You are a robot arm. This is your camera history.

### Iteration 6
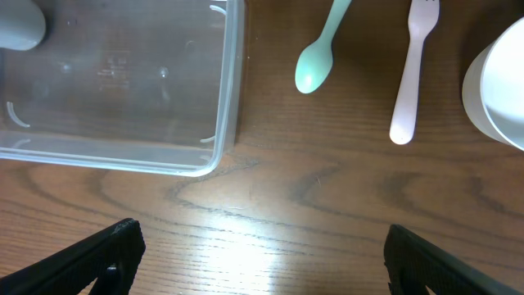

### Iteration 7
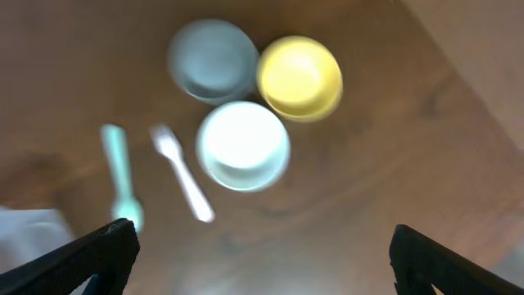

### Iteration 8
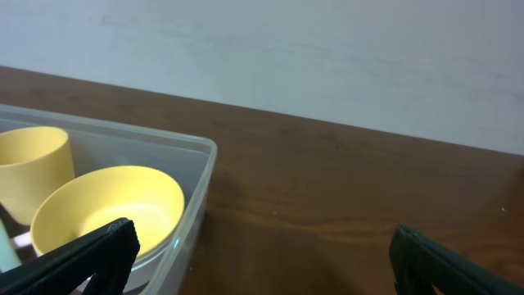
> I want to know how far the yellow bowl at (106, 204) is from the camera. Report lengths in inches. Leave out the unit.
10.9
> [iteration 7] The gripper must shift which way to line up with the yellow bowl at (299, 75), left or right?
right
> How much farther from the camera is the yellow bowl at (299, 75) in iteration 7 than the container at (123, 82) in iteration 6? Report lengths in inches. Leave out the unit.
4.9
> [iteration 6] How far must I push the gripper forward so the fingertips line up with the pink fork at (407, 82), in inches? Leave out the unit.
7.5
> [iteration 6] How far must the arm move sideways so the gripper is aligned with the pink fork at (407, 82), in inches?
5.6 to the right
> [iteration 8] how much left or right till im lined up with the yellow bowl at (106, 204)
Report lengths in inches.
6.4 to the left
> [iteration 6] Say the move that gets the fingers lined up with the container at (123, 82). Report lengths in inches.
6.1 to the left, 0.5 up
